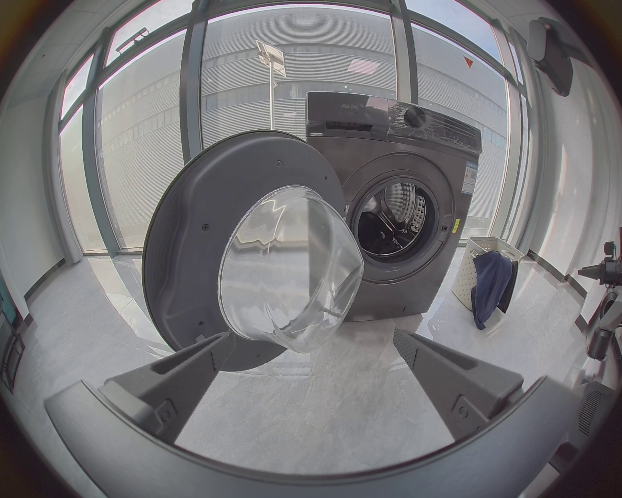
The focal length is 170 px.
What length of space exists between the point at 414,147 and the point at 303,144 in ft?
1.169

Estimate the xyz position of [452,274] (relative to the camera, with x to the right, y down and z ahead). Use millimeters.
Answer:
(1045, 193, 997)

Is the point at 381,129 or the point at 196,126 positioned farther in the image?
the point at 196,126

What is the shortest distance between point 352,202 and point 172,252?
445mm

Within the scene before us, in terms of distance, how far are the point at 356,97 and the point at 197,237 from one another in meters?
0.473

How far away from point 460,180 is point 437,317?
66.3 centimetres

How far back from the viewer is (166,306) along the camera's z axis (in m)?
0.142

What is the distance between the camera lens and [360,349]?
605 mm

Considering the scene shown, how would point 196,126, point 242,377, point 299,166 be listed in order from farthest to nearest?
1. point 196,126
2. point 242,377
3. point 299,166

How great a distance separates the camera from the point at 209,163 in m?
0.148

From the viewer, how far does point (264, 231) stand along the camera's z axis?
22.3 cm

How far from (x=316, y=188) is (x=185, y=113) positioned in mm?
1210

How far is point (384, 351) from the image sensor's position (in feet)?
1.915

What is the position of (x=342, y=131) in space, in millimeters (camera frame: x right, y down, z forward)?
(83, -298, 373)

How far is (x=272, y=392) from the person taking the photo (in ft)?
1.505

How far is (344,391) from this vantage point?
18.16 inches

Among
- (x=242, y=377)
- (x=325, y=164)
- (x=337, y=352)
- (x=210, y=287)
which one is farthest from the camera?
(x=337, y=352)

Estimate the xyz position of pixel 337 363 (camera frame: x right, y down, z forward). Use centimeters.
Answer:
(10.1, 43.7, 55.6)

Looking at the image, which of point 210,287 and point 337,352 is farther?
point 337,352

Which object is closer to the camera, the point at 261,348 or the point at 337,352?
the point at 261,348

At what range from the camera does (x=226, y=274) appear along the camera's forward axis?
0.197 meters

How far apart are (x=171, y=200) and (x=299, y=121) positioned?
3.895 ft

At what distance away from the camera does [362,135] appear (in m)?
0.374
